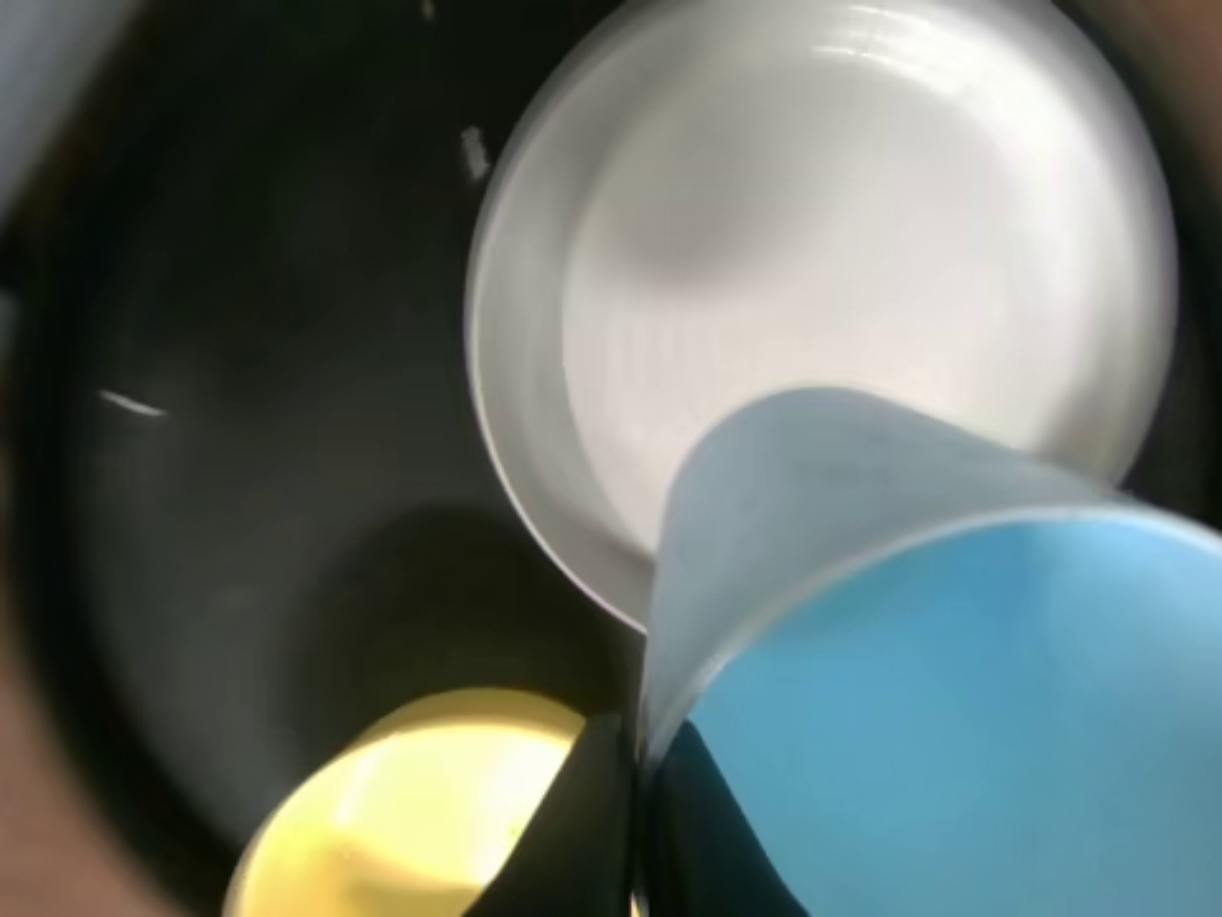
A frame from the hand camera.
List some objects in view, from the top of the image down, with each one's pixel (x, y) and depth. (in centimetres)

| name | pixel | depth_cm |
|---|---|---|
| white plate | [953, 210] | 24.3 |
| yellow cup | [426, 808] | 25.6 |

